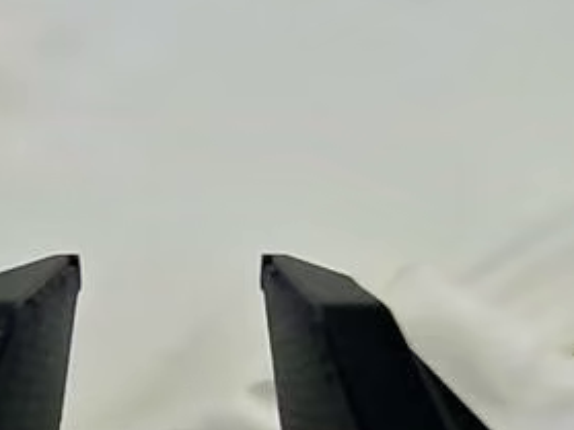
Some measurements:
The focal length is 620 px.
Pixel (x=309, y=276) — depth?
4 inches
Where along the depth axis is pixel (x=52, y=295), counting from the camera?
3 inches
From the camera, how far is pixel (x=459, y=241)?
7 inches
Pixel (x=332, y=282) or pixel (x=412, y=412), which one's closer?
pixel (x=412, y=412)
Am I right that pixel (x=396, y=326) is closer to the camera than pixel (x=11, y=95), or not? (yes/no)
yes
